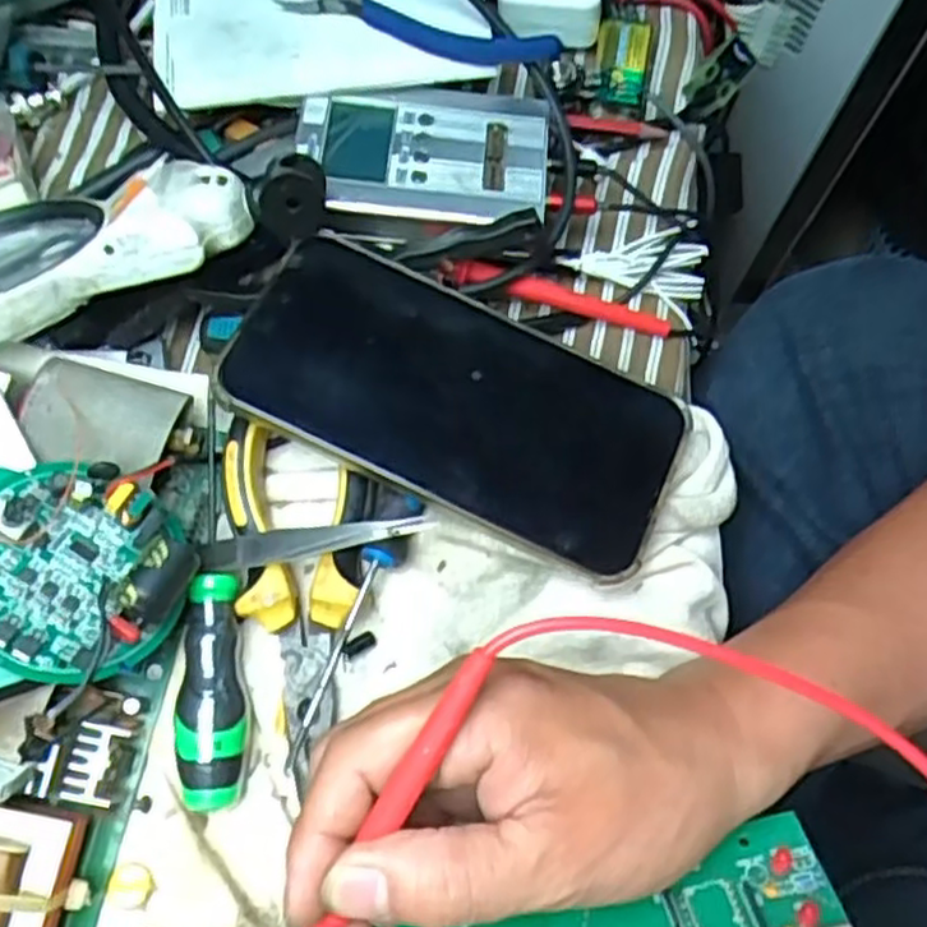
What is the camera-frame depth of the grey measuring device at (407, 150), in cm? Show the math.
Opposite edges: (295, 140), (548, 162)
Actual span parallel to the image plane ≈ 10.3 cm
Apparent span = √((548 - 295)² + (162 - 140)²) = 254 px
Focal length ≈ 900 px
Distance from the camera = focal length × actual span / apparent span = 900 × 10.3 / 254 = 36.5 cm
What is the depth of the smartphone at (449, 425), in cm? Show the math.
Opposite edges: (251, 306), (661, 497)
Actual span parallel to the image plane ≈ 16.3 cm
Apparent span = √((661 - 251)² + (497 - 306)²) = 452 px
Distance from the camera = focal length × actual span / apparent span = 900 × 16.3 / 452 = 32.5 cm
